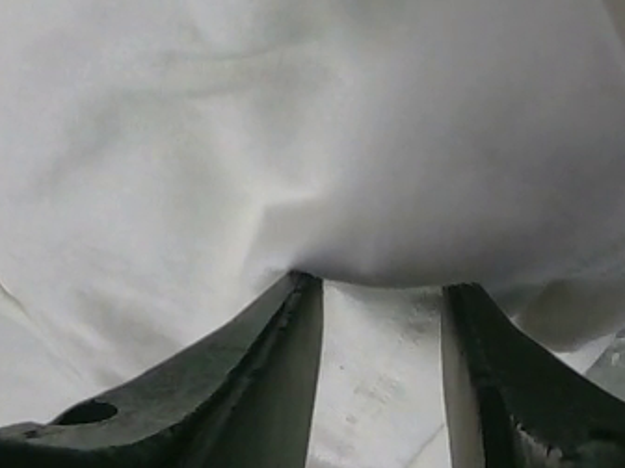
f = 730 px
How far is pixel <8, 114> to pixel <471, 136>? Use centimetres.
Around 9.3 centimetres, point to point.

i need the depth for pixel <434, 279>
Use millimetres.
I'd estimate 138 millimetres.

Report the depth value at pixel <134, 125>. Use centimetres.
14.1 centimetres, roughly.

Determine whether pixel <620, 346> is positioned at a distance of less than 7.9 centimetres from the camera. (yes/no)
no

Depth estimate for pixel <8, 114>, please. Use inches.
Looks like 5.9 inches.

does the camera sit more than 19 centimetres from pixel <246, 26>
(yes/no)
no

